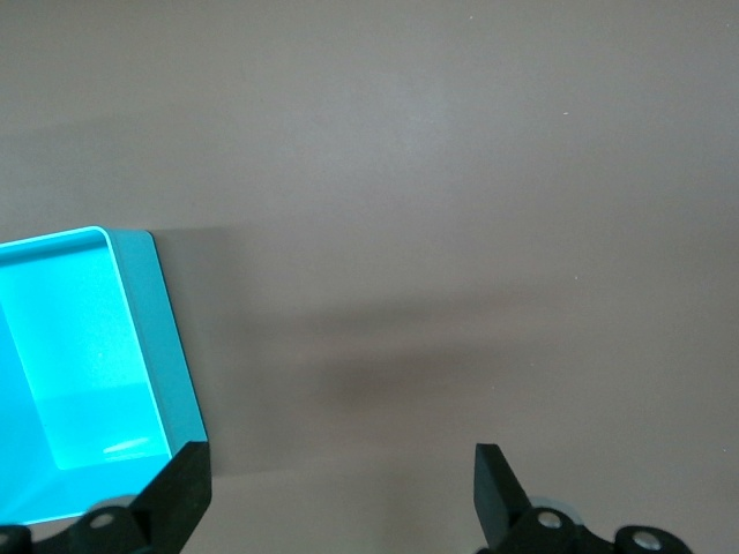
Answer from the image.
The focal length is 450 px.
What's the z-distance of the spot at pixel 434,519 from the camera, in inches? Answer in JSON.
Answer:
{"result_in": 22.4}
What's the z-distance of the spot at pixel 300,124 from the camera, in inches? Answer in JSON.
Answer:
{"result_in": 18.6}
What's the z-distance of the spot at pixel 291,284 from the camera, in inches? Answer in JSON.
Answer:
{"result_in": 20.1}
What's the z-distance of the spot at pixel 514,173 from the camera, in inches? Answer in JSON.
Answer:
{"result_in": 18.7}
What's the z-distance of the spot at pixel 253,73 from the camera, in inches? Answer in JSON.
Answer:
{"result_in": 18.3}
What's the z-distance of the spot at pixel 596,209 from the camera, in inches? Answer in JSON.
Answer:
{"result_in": 18.9}
